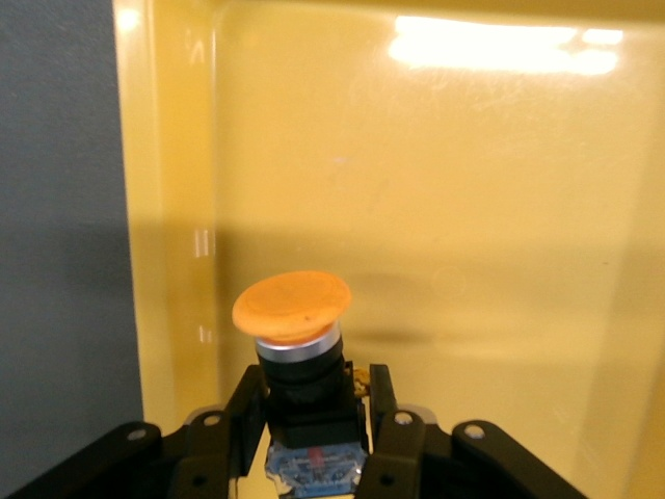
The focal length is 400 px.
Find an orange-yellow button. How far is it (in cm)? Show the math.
Position in the image: (289, 309)
Endpoints: (233, 307), (346, 307)
Size in the image = 346 - 233 = 113 px
Actual size ≈ 3.8 cm
Distance from the camera = focal length · actual size / size in the image = 400 · 3.8 / 113 = 13.5 cm
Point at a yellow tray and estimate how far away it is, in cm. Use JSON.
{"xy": [453, 156], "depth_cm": 17.7}
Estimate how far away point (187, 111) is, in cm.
15.6
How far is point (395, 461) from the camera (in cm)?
9.0
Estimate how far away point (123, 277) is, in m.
0.196
